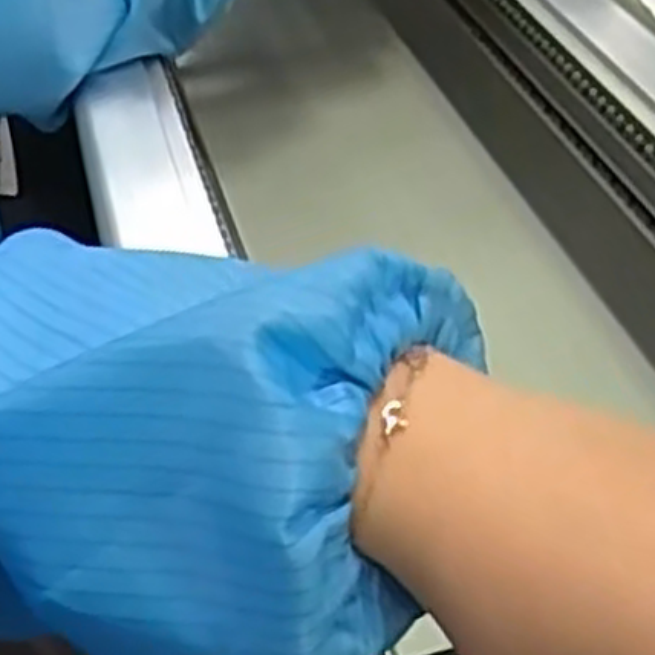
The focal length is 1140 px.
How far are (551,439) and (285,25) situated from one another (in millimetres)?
703

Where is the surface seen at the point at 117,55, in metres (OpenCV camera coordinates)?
(-0.108, -0.139, 0.579)

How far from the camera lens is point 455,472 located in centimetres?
23.2

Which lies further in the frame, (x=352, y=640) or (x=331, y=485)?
(x=352, y=640)

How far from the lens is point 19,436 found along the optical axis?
24.0 centimetres

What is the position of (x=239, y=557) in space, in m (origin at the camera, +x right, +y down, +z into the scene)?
(-0.017, 0.045, 0.224)

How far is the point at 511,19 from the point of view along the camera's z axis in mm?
650

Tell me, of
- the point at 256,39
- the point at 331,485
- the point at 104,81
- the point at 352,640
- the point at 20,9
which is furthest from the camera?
the point at 256,39

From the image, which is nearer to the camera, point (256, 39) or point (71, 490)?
point (71, 490)

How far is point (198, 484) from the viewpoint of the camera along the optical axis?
23.0 centimetres

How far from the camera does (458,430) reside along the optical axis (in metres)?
0.239

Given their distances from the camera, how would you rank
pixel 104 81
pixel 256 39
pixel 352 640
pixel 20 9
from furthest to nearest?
pixel 256 39 > pixel 104 81 > pixel 20 9 > pixel 352 640

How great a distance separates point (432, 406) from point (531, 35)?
445 mm

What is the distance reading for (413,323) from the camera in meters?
0.261

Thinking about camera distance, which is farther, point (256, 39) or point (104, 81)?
point (256, 39)

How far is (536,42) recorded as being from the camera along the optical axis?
0.633 meters

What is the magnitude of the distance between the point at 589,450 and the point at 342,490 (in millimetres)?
54

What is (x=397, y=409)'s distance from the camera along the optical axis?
0.780ft

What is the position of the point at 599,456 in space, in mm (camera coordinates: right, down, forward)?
(56, 27, 239)

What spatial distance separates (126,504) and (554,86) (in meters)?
0.440

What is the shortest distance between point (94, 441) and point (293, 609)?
0.176ft

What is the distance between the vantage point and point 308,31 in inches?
34.97

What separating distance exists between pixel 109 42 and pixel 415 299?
0.362 metres
